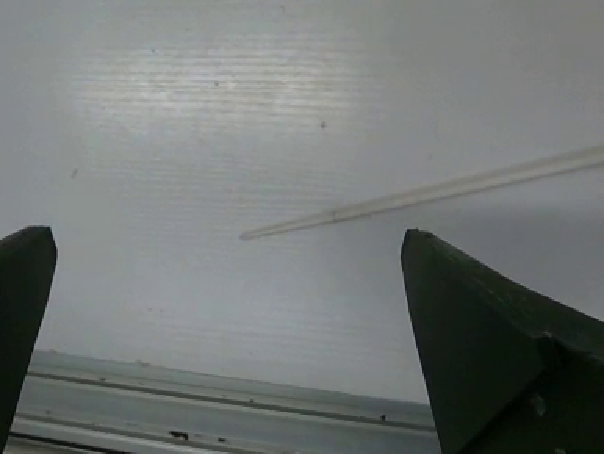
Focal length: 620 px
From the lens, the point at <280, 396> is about 33.9cm away.
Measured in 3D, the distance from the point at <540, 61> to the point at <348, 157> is 9.6cm.
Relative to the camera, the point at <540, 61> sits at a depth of 27.6cm.
